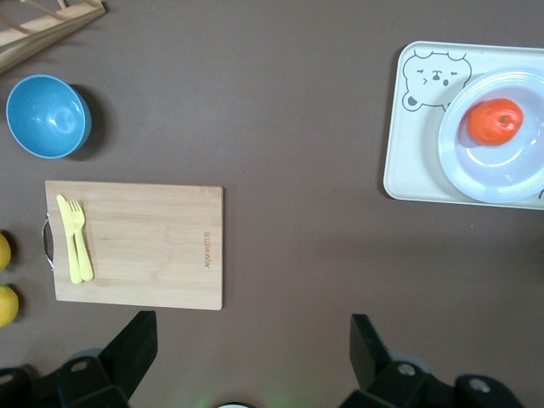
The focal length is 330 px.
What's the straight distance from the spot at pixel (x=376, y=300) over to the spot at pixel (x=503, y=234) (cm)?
Roughly 26.1 centimetres.

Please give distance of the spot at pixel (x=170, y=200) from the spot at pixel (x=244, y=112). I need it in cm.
Roughly 20.7 centimetres.

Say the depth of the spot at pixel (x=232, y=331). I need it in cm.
Roughly 65.7 centimetres.

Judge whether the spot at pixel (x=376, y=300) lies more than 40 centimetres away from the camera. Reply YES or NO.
YES.

